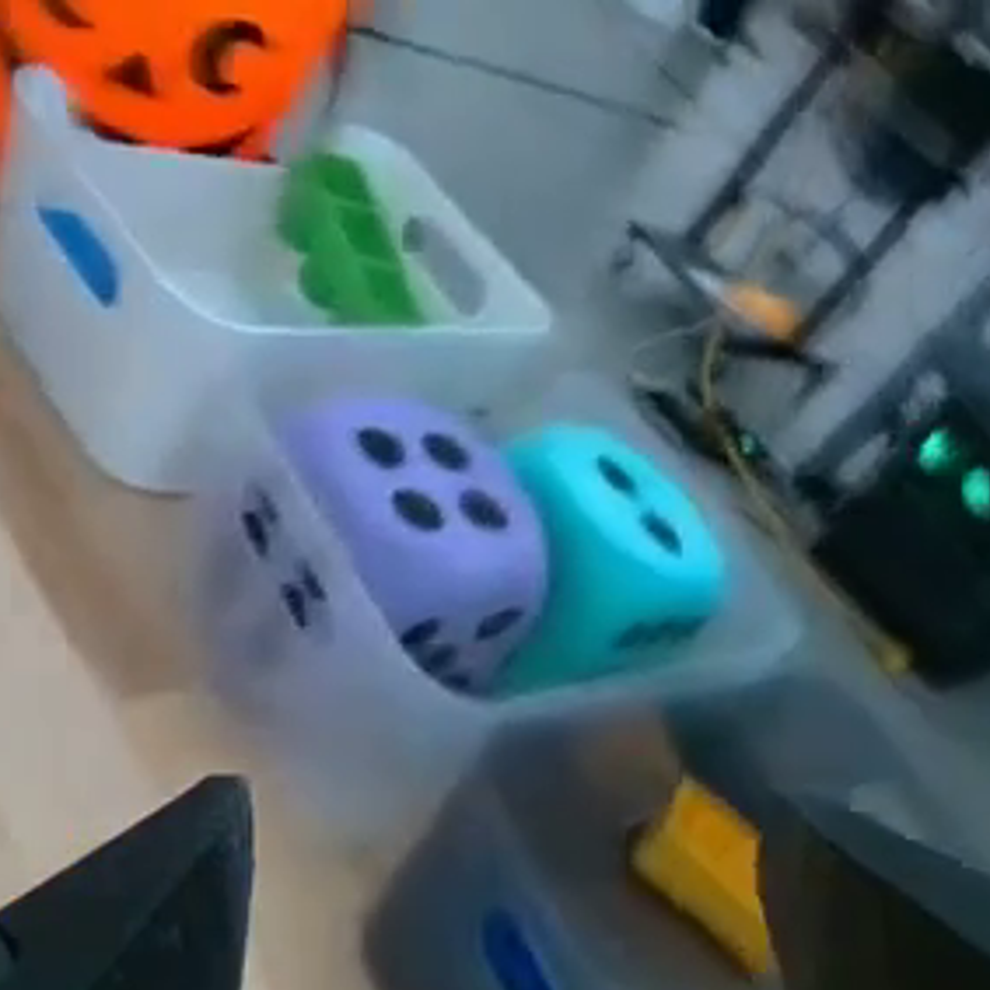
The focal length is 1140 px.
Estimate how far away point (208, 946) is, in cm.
8.8
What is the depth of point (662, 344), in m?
3.249
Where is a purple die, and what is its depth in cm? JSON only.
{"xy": [414, 488], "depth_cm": 33.4}
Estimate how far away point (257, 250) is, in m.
0.511
